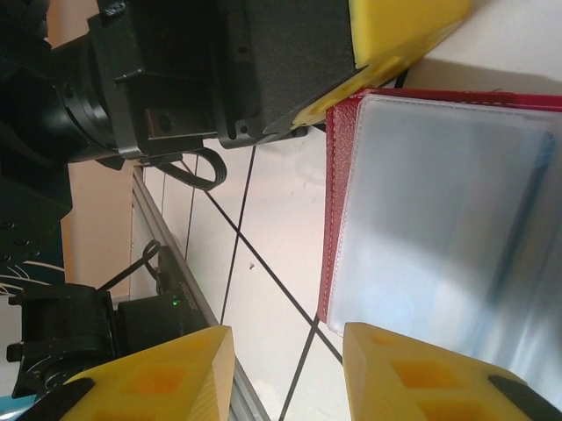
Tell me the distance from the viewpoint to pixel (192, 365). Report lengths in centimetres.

about 6.9 centimetres

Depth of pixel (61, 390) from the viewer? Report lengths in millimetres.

about 61 millimetres

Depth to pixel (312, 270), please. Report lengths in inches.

about 7.5 inches

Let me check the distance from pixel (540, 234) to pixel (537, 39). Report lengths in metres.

about 0.054 metres

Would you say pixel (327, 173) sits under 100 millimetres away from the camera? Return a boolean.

false

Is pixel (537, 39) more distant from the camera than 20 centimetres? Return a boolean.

false

